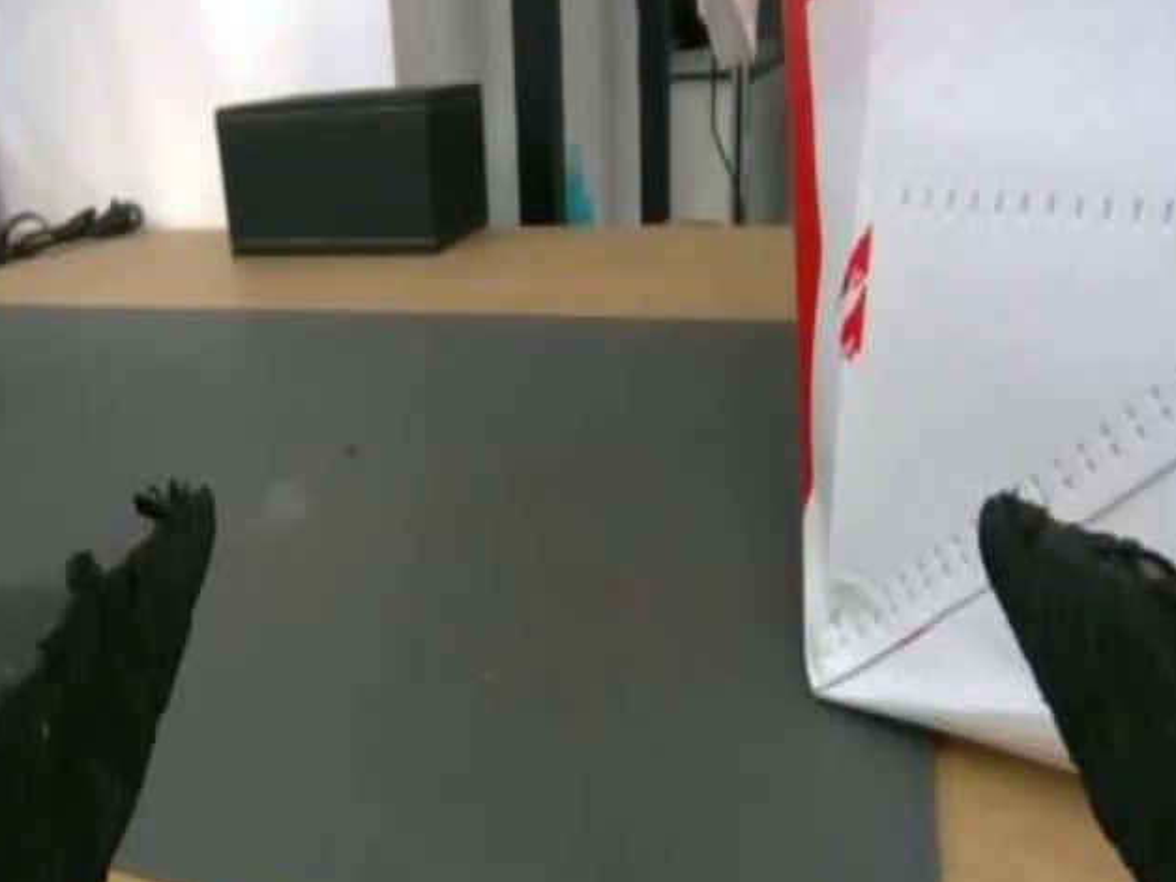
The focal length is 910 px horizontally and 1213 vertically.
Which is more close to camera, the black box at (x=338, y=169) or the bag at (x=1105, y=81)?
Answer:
It looks like the bag is nearer.
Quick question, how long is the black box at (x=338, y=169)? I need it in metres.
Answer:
0.227 m, roughly.
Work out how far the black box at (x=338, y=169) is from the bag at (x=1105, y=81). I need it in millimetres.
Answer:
approx 659 mm
